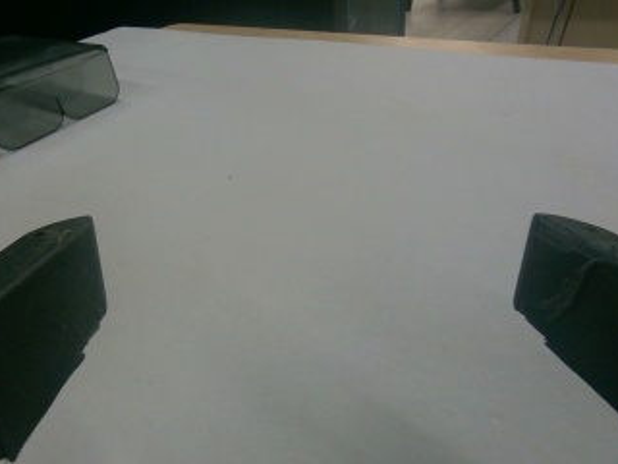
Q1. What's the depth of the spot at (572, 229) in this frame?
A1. 7.9 cm.

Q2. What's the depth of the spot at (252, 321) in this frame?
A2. 17.0 cm.

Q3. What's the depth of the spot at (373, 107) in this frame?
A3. 31.9 cm.

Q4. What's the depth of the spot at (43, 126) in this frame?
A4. 32.5 cm.

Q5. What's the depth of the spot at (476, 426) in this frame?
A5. 13.3 cm.

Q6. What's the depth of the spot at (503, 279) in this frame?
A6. 17.8 cm.

